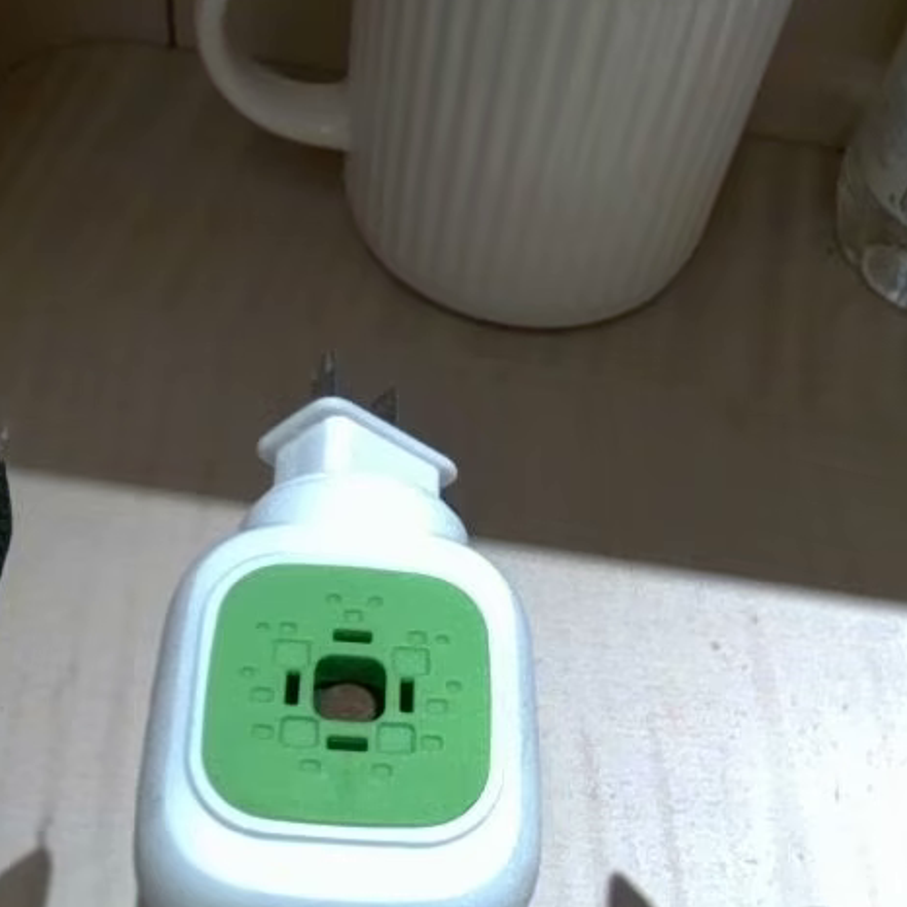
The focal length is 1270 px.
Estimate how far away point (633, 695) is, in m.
0.255
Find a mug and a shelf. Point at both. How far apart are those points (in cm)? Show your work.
Mug: pixel (569, 86), depth ≈ 24.4 cm
Shelf: pixel (791, 769), depth ≈ 25.0 cm
Gap across the image ≈ 14.0 cm
Depth gap = 25.0 − 24.4 = 0.6 cm
Distance = √(gap across the image² + depth gap²) = √(14.0² + 0.6²) = 14.0 cm
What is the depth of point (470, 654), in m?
0.164
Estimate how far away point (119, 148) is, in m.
0.328
